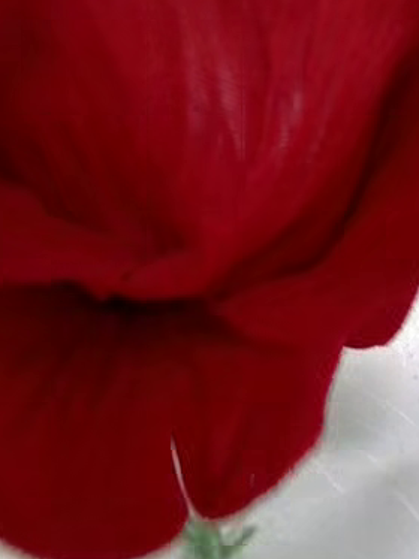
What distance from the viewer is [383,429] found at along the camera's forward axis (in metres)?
0.125

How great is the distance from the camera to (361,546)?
138 millimetres

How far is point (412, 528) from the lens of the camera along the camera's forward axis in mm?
135

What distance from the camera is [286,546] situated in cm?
13.8

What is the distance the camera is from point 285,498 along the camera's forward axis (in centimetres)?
13.2

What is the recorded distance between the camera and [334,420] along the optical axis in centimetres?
12.4

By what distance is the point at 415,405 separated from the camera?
122 mm

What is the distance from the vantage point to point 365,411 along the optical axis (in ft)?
0.403

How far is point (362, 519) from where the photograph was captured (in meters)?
0.134
